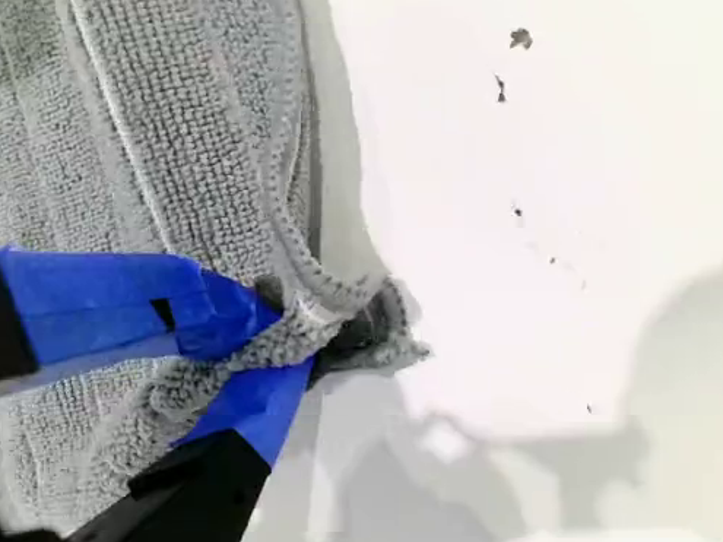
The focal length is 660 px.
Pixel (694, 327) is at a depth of 4.6 inches.
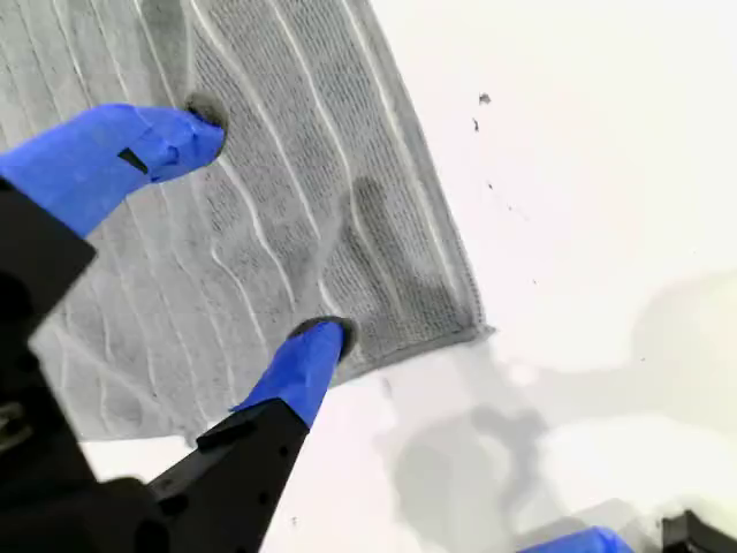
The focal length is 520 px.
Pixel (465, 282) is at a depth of 7.1 inches.
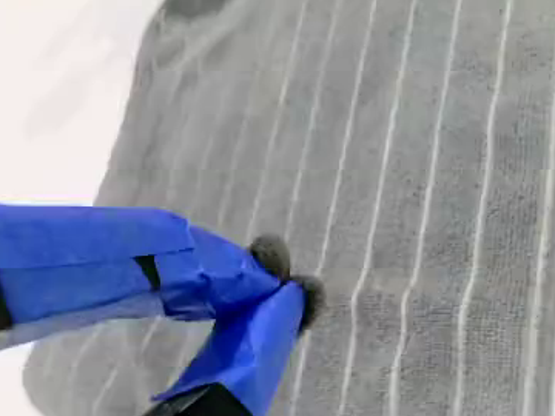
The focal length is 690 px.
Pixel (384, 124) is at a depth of 11.3 inches.
